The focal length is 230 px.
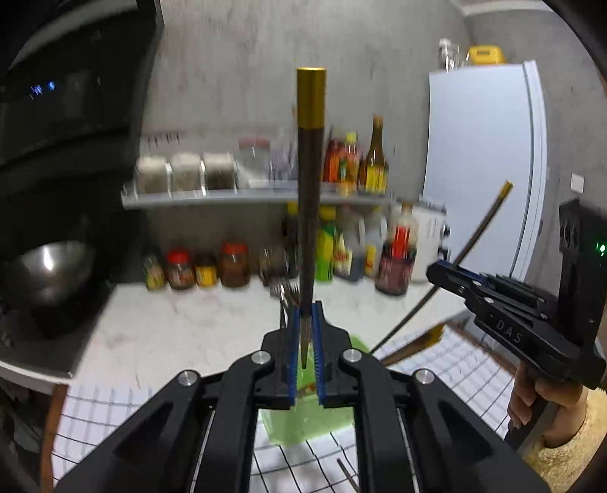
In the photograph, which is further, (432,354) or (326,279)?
(326,279)

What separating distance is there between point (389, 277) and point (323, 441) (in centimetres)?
52.6

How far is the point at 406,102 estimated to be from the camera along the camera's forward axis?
29.24 inches

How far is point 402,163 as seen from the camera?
840 millimetres

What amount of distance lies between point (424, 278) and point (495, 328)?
30.67 inches

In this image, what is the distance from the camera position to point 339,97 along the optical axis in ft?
2.147

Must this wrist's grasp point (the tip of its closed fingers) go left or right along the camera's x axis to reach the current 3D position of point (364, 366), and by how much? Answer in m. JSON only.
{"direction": "right", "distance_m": 0.022}

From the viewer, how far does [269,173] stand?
1.962 feet

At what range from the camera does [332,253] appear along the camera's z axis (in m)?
0.744

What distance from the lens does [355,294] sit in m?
0.709

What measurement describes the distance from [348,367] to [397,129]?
95.6cm

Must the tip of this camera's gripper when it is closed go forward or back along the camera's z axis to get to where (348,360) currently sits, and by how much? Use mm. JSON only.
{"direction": "back", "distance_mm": 54}

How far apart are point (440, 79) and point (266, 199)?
940mm

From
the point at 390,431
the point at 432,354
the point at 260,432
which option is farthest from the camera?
the point at 432,354

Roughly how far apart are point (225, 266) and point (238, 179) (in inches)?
9.81

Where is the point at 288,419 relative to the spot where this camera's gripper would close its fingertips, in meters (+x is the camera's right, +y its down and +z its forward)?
(-0.018, 0.160, 0.097)

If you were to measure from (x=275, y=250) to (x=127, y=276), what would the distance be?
501mm

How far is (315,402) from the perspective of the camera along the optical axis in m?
0.227

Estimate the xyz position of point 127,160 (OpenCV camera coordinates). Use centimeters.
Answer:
(-47.6, -25.9, 45.9)

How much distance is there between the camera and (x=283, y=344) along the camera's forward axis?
0.091 m

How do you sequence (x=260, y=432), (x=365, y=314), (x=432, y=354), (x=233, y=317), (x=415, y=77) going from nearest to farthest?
(x=260, y=432), (x=432, y=354), (x=233, y=317), (x=365, y=314), (x=415, y=77)

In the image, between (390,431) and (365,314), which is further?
(365,314)

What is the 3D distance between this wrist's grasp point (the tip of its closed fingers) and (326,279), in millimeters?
645

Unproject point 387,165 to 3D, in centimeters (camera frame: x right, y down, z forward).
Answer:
(26.8, -29.1, 67.5)

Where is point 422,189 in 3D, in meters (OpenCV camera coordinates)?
(0.533, -0.300, 0.923)

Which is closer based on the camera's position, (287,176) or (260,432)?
(260,432)

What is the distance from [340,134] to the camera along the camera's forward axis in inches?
25.06
